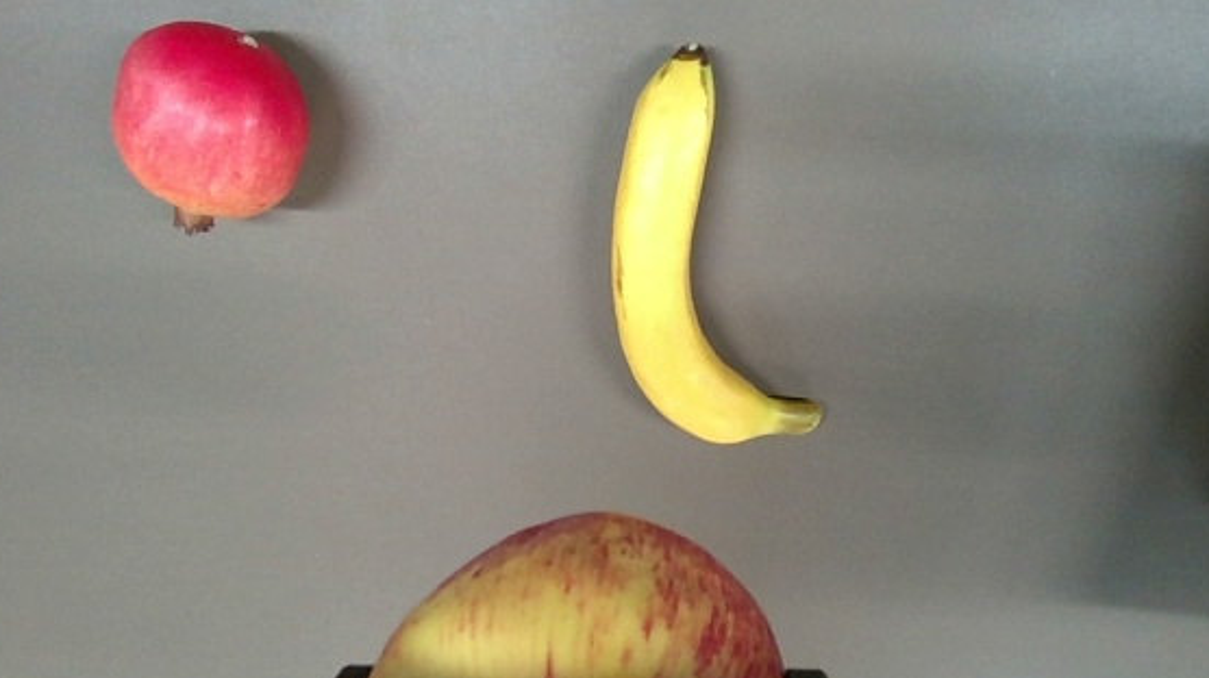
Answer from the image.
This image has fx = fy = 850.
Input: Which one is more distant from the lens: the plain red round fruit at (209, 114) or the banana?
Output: banana
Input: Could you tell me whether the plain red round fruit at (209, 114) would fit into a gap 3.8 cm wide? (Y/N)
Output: N
